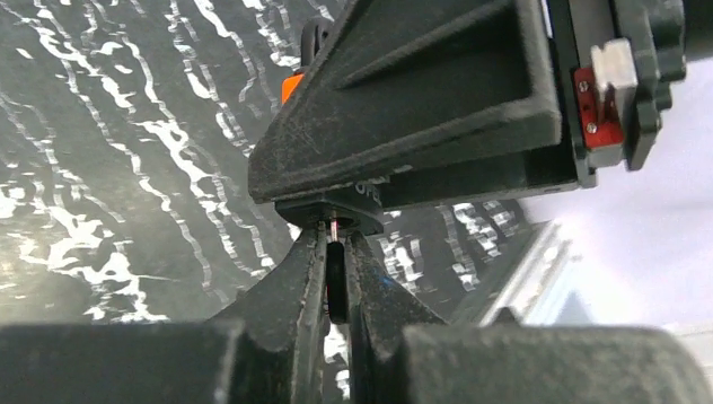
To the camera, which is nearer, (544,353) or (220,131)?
(544,353)

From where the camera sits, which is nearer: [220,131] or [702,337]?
[702,337]

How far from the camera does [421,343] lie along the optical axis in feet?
0.113

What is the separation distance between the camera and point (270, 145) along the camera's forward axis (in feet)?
0.420

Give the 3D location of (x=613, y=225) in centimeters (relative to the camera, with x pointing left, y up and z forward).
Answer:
(-35.1, -3.1, 67.6)

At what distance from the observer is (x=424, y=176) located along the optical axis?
6.36 inches

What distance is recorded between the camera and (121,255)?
0.354 m

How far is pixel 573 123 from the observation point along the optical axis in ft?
0.378

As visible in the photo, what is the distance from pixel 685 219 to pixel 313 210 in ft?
2.089

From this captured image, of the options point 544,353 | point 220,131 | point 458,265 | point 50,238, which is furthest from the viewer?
point 458,265

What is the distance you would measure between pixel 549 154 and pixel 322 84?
0.243ft

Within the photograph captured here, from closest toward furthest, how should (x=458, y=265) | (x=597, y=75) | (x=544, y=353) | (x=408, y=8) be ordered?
1. (x=544, y=353)
2. (x=597, y=75)
3. (x=408, y=8)
4. (x=458, y=265)

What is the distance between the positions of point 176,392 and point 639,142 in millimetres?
106

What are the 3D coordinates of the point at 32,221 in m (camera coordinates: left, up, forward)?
(0.221, -0.013, 0.324)

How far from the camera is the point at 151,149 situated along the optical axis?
38.9 centimetres

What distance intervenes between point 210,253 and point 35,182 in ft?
0.445

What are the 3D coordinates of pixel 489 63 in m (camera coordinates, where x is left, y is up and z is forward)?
(-0.028, 0.029, 0.102)

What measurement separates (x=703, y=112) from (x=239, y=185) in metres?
0.506

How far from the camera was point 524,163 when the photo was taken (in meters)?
0.151

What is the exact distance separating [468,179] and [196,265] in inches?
11.35

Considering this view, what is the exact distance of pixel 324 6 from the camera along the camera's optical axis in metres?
0.559

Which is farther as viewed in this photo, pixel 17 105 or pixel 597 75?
pixel 17 105

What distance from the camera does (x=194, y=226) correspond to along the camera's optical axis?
0.395m
